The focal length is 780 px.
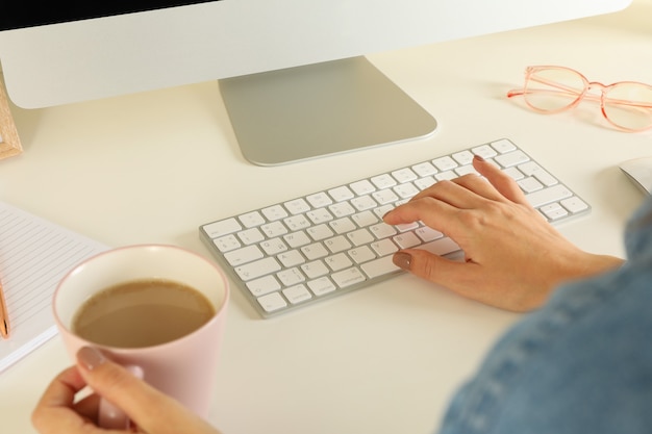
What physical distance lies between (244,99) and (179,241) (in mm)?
255

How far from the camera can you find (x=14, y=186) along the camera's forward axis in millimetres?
742

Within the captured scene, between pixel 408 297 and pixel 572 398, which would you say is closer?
pixel 572 398

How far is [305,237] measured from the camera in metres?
0.66

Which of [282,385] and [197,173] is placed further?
[197,173]

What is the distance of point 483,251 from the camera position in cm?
64

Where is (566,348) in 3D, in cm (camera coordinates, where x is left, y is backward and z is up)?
(-7, -24, -4)

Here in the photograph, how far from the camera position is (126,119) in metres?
0.87

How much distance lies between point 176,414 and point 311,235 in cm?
28

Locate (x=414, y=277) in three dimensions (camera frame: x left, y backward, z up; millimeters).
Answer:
(-74, -649, -51)

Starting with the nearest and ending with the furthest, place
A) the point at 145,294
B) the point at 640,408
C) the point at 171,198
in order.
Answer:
the point at 640,408, the point at 145,294, the point at 171,198

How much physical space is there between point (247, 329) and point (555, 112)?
0.50m

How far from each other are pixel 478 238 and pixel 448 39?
1.01 ft

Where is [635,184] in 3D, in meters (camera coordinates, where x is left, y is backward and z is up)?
(-0.31, -0.78, 0.03)

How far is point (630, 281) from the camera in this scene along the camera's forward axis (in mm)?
232

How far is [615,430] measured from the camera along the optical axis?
222 mm

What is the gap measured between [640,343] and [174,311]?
30 cm

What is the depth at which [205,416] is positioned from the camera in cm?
50

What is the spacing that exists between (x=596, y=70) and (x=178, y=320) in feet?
2.46

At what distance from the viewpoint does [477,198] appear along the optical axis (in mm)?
675

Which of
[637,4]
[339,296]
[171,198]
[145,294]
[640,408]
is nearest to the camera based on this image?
[640,408]

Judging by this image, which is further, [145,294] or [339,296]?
[339,296]

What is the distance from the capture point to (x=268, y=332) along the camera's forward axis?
59 cm
